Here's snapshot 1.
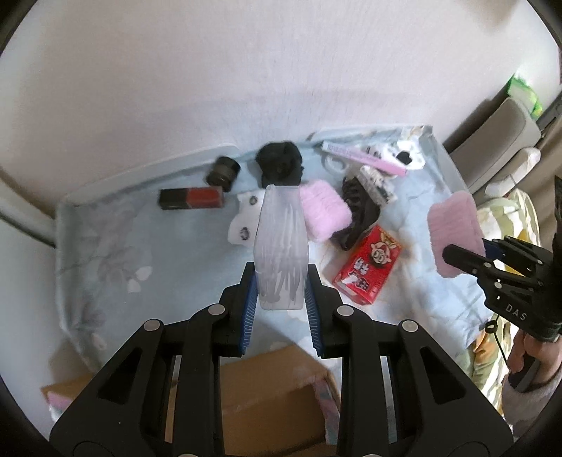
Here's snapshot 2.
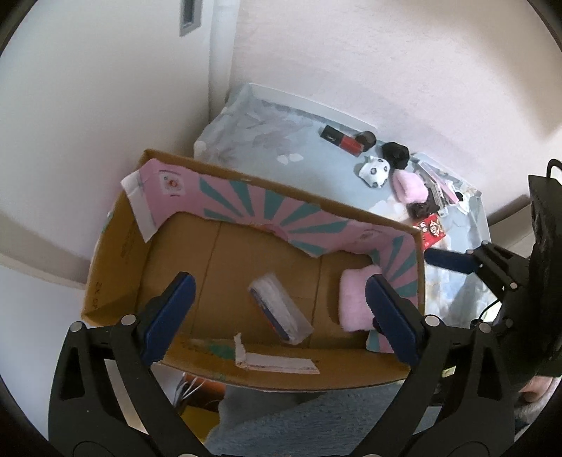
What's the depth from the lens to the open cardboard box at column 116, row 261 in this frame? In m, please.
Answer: 0.177 metres
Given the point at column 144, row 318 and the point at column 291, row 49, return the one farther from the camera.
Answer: the point at column 291, row 49
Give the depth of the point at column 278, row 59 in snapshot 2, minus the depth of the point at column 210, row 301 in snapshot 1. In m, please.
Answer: 0.044 metres
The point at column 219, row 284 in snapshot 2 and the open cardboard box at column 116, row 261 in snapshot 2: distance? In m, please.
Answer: 0.124 metres
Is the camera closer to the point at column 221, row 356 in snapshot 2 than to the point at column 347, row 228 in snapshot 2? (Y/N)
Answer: Y
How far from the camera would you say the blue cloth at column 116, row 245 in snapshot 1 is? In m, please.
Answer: 0.215 metres
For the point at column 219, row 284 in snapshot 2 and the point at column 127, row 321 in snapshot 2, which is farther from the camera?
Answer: the point at column 219, row 284 in snapshot 2
